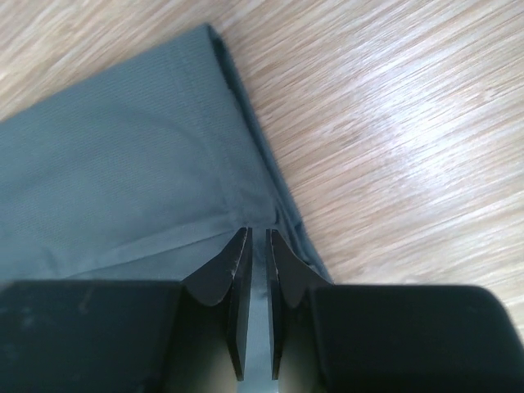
Question: Compared with the jaws, is the cloth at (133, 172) on the left or the right? Reply in plain English.
Answer: Aligning the TCP with the cloth requires a shift to the left.

Question: Question for the scene: gripper goes 20 mm ahead in its facing direction — is the cloth still beyond it?
Answer: Yes.

